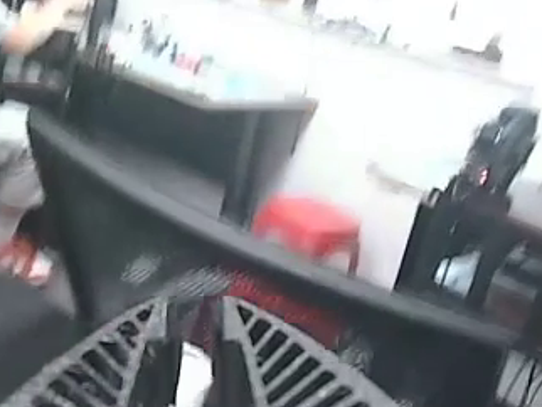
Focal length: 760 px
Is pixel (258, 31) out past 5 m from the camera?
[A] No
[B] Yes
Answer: A
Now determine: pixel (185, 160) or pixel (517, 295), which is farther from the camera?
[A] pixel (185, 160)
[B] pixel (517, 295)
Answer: A
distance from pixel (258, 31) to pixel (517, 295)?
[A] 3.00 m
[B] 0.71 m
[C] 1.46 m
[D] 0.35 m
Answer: C
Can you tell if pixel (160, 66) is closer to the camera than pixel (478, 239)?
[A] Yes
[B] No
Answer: B
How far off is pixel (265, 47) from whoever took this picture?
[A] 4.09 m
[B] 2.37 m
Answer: B
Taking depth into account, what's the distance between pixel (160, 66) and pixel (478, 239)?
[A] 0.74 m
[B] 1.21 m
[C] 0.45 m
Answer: B
